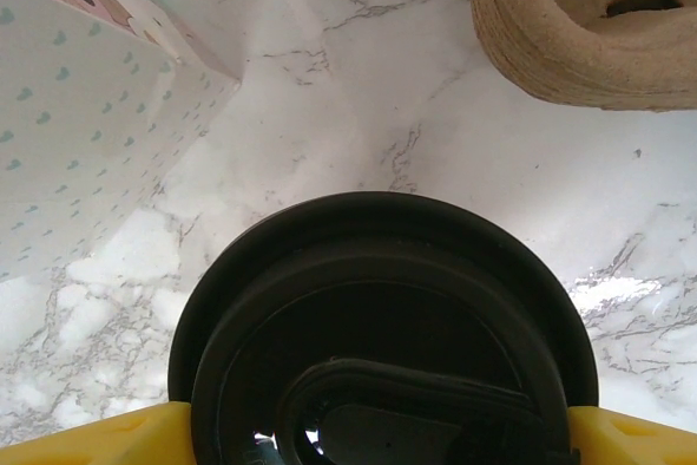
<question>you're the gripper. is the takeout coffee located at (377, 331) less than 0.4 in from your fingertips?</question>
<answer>no</answer>
